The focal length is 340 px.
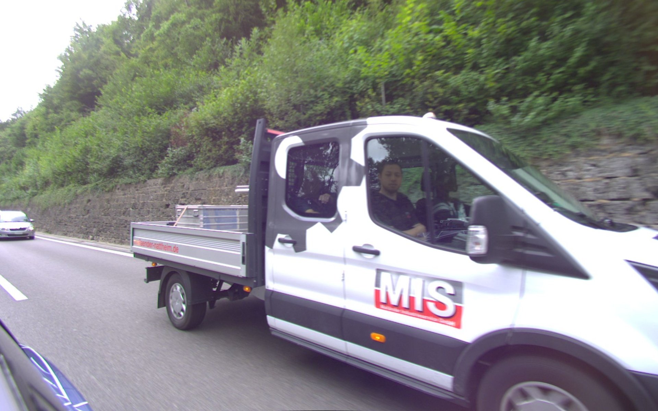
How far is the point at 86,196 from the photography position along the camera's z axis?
67.0 feet

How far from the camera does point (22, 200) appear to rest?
108ft

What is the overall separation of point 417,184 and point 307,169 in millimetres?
1712

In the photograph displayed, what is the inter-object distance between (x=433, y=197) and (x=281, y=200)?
190 centimetres

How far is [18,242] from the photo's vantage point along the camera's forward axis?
18261 mm

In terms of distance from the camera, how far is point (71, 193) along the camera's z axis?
2264 cm

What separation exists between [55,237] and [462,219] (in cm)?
2559

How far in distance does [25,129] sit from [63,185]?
5063cm

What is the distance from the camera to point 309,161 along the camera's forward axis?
295cm

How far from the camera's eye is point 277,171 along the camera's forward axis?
3142 mm

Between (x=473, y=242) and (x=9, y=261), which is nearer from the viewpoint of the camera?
(x=473, y=242)

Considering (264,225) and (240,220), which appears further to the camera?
(240,220)

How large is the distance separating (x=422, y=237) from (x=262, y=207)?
5.68ft

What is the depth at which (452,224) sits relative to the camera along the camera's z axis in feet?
10.5

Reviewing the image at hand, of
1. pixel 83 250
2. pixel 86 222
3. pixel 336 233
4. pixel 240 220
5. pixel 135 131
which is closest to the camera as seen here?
pixel 240 220

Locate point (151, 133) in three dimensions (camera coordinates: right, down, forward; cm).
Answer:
(-749, -299, 1483)

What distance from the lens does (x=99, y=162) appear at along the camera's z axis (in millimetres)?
18531

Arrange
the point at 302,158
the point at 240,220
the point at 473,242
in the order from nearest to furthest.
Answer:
the point at 473,242 < the point at 302,158 < the point at 240,220

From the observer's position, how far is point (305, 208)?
115 inches

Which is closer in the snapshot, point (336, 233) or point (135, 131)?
point (336, 233)

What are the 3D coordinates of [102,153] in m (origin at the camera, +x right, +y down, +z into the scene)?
(-12.40, -2.79, 19.20)

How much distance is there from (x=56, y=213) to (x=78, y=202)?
15.2 feet

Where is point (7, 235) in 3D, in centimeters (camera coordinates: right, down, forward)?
(-1841, 178, 1990)
